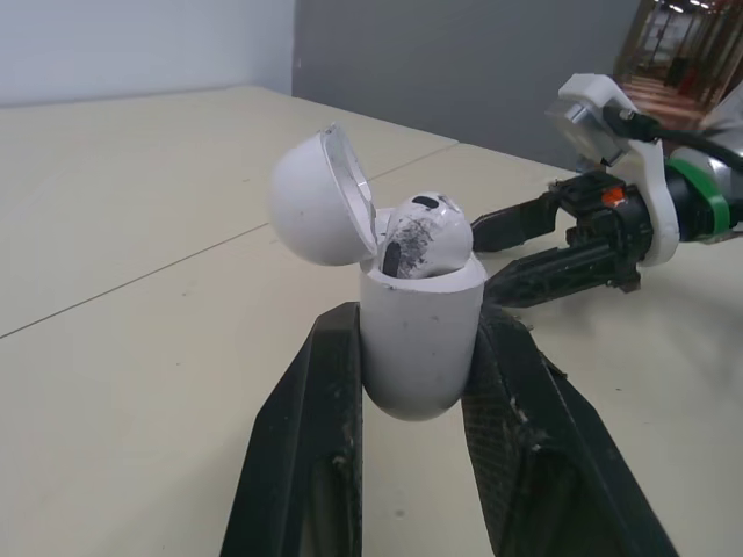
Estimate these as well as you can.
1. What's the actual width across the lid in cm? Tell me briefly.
1.8 cm, roughly.
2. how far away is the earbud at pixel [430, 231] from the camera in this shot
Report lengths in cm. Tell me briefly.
Close to 7.1 cm.
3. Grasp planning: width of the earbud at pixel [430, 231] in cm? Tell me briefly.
Somewhere near 1.4 cm.
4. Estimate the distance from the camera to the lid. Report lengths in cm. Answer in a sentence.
It's roughly 7.1 cm from the lens.
